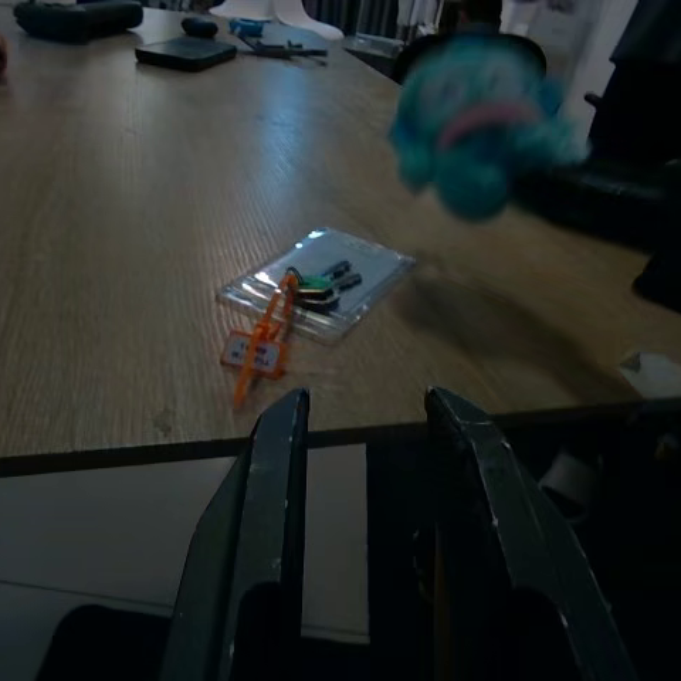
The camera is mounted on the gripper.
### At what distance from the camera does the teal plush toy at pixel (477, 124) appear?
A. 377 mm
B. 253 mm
B.

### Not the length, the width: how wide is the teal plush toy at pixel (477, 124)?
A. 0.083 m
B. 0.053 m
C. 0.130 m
A.

